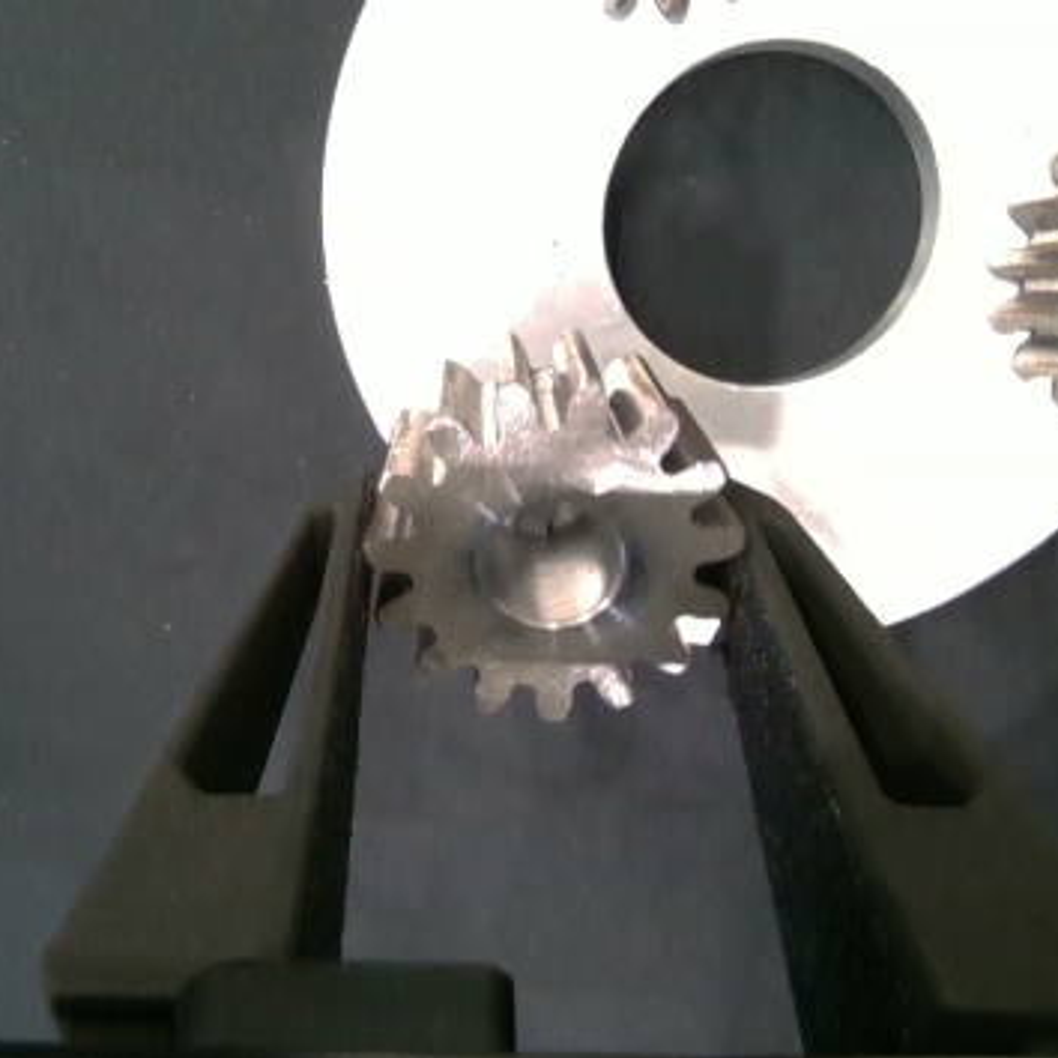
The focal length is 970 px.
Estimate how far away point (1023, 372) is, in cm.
13.7
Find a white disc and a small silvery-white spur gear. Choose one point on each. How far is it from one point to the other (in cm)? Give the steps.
White disc: pixel (925, 458), depth ≈ 15.7 cm
Small silvery-white spur gear: pixel (554, 518), depth ≈ 10.8 cm
Difference in the image plane ≈ 6.6 cm
Depth difference = 15.7 − 10.8 = 4.9 cm
Straight-line distance = √(difference in the image plane² + depth difference²) = √(6.6² + 4.9²) = 8.2 cm
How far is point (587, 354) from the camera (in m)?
0.114
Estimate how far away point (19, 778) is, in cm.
18.7
